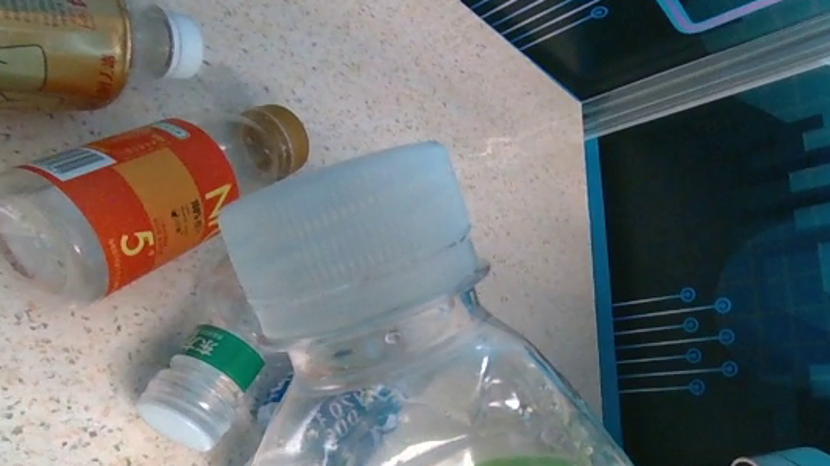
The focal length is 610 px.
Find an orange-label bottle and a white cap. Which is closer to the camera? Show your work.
Orange-label bottle: at (153, 184), depth ≈ 24.8 cm
White cap: at (344, 245), depth ≈ 8.7 cm
Comparison: 8.7 < 24.8
Answer: white cap
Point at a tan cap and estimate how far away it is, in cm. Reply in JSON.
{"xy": [284, 133], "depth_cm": 32.8}
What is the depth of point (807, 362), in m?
0.642
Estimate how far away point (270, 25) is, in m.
0.385
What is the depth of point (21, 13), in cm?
21.4
